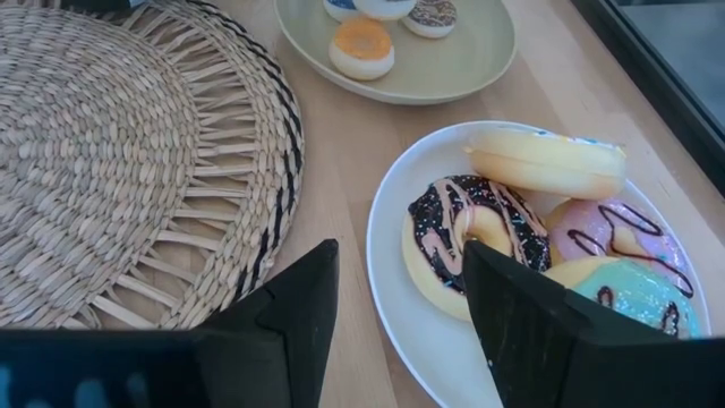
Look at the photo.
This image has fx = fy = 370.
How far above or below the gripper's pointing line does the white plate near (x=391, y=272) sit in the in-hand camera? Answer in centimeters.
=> Down: 5.0 cm.
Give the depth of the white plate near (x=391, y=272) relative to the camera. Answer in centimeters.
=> 19.9 cm.
